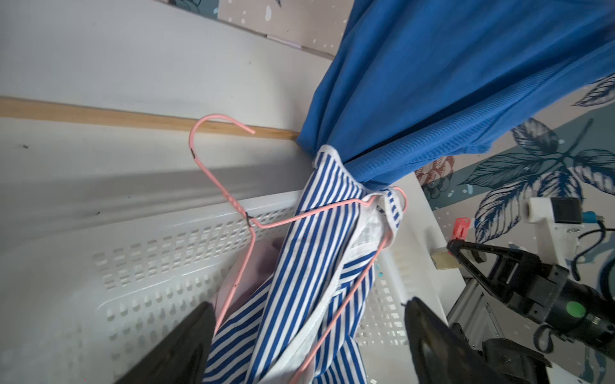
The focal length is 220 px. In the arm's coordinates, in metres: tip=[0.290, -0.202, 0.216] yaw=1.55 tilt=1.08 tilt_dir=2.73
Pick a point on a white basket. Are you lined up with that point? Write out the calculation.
White basket: at (99, 288)
Going straight down, the gripper lands at: (202, 310)
Error right in the picture ≈ -0.091 m
Error up in the picture ≈ 0.015 m
Picture right, in the arm's axes = (cos(yaw), sin(yaw)) = (cos(1.55), sin(1.55)) = (0.021, 1.000)
Picture up, in the arm's axes = (-sin(yaw), cos(yaw)) = (-1.000, 0.021)
Move = error right · picture right + error up · picture up = -0.091 · (0.021, 1.000) + 0.015 · (-1.000, 0.021) = (-0.017, -0.091) m
Target = tip + move = (0.290, -0.202) + (-0.017, -0.091) = (0.273, -0.293) m
Length of the move = √((-0.017)² + (-0.091)²) = 0.093 m
Lined up (within 0.02 m)? 0.093 ≥ 0.02, so no
